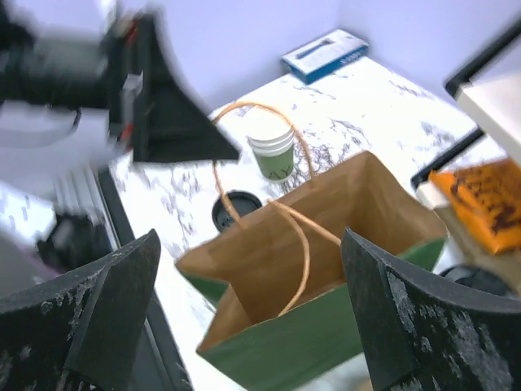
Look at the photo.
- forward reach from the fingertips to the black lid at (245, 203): 295 mm
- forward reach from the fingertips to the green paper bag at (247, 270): 72 mm
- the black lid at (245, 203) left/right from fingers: 24 mm to the left
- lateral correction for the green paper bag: 9 mm to the left
